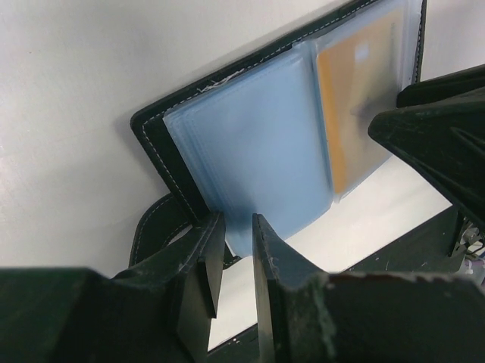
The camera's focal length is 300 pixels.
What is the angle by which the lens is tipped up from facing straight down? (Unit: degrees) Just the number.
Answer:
39
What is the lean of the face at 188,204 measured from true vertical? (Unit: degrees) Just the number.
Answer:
88
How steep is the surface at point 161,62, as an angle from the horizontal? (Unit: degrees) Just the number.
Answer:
0
